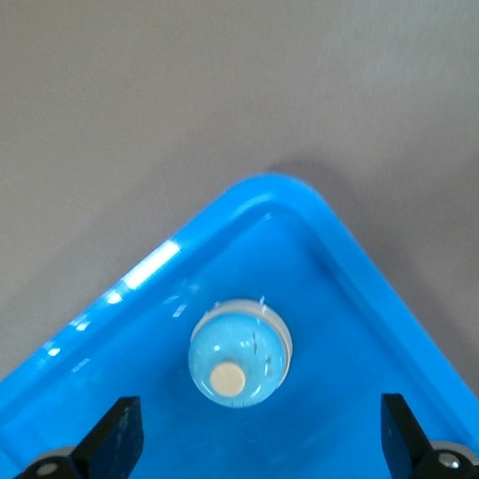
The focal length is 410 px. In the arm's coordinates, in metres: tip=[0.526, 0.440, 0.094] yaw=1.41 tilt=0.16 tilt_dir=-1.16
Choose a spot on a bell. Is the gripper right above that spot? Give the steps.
Bell: at (240, 358)
Going straight down, the gripper lands at: (289, 317)
Offset right in the picture ≈ -0.023 m
Offset up in the picture ≈ -0.011 m
Picture right, in the arm's axes = (cos(yaw), sin(yaw)) = (cos(1.41), sin(1.41)) = (0.160, 0.987)
Picture up, in the arm's axes = (-sin(yaw), cos(yaw)) = (-0.987, 0.160)
Move = offset right × picture right + offset up × picture up = -0.023 × (0.160, 0.987) + (-0.011) × (-0.987, 0.160) = (0.007, -0.024) m
New position = tip + move = (0.526, 0.440) + (0.007, -0.024) = (0.533, 0.416) m
Length of the move = √(0.007² + (-0.024)²) = 0.025 m
Lined up (within 0.02 m)? 0.025 ≥ 0.02, so no
